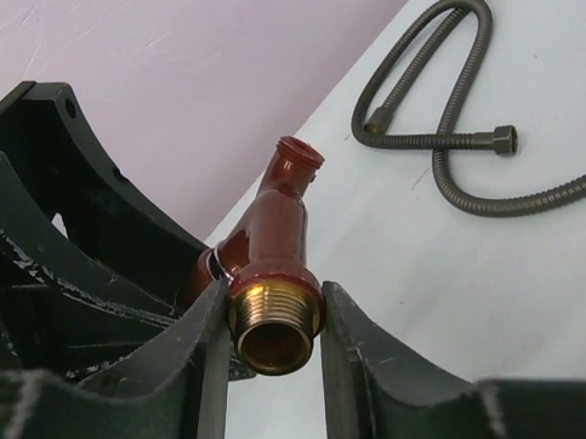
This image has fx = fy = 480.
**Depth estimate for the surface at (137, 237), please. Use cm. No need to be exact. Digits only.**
20

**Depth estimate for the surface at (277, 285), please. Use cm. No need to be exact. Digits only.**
12

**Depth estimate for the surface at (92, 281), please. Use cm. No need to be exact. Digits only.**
15

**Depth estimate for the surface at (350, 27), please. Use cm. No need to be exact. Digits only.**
67

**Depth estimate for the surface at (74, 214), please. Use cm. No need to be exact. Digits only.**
19

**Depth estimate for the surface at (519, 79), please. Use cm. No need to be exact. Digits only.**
42

